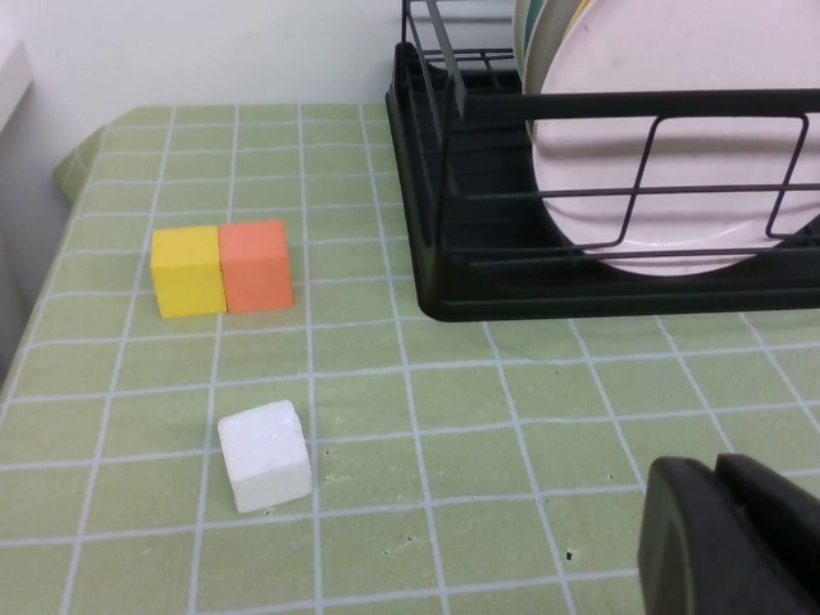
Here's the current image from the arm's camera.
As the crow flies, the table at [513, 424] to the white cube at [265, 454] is 13 cm.
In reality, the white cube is 3 cm wide.
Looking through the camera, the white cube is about 33 cm away.
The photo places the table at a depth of 39 cm.
